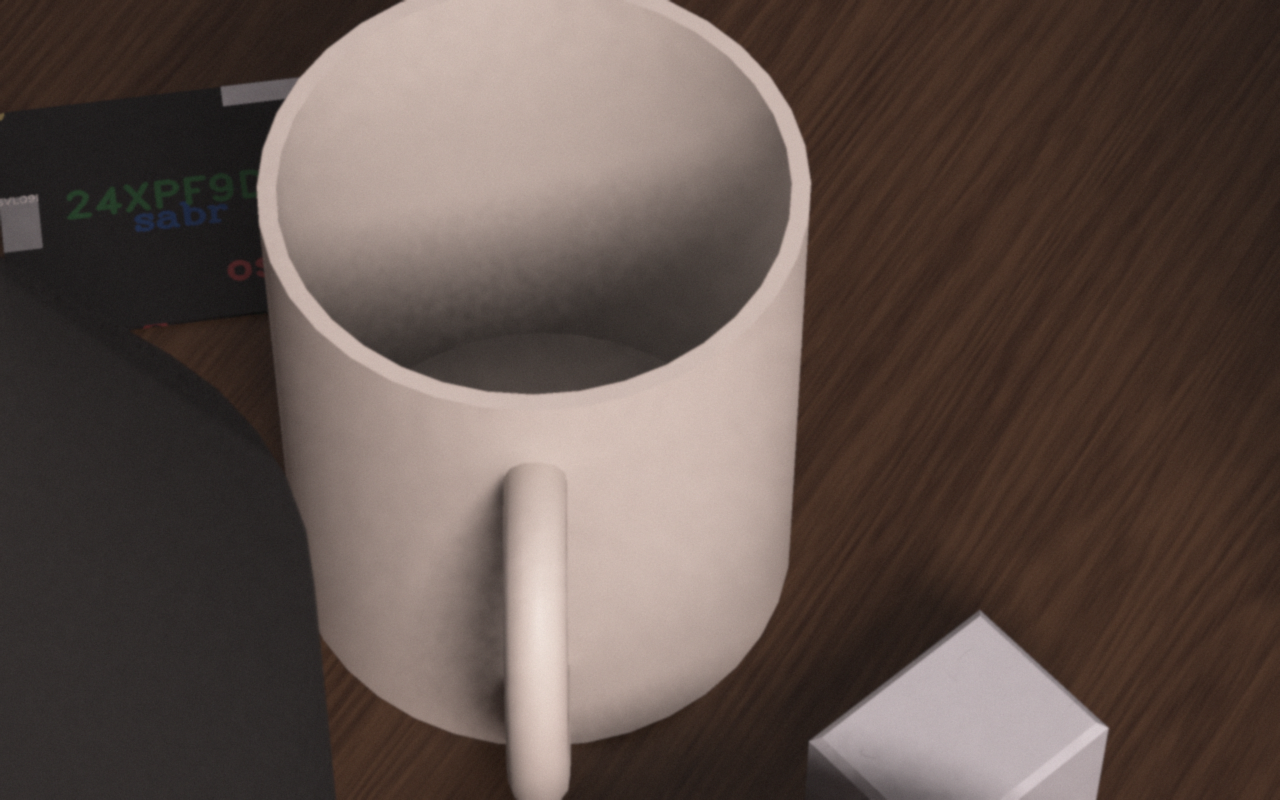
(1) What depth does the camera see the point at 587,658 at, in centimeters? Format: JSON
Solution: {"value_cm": 73.8}
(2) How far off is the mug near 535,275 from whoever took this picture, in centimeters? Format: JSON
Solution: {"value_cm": 79.1}
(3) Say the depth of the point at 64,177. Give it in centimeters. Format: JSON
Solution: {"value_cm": 82.9}
